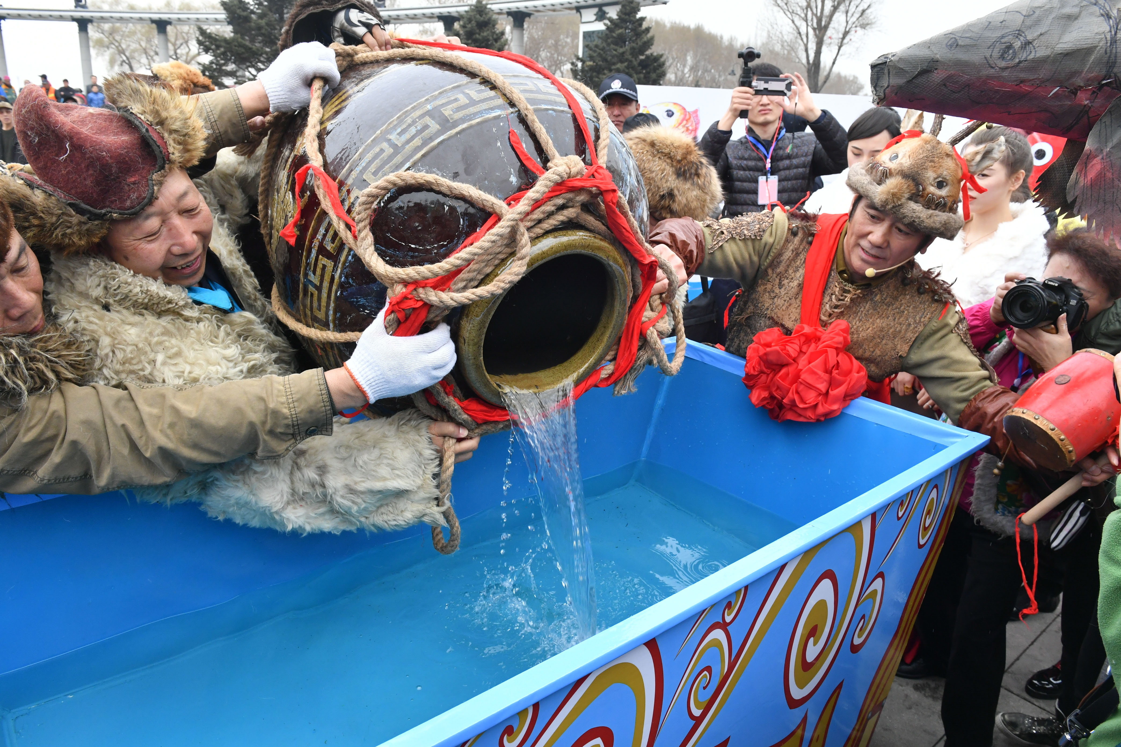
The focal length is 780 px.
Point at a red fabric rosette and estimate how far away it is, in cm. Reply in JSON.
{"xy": [804, 372], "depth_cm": 168.4}
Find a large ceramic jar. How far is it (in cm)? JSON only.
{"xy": [436, 222], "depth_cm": 106.0}
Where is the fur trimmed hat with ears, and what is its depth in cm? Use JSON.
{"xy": [921, 179], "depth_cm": 155.2}
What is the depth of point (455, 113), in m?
1.093
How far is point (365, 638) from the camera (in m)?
1.503
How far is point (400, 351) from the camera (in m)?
1.073
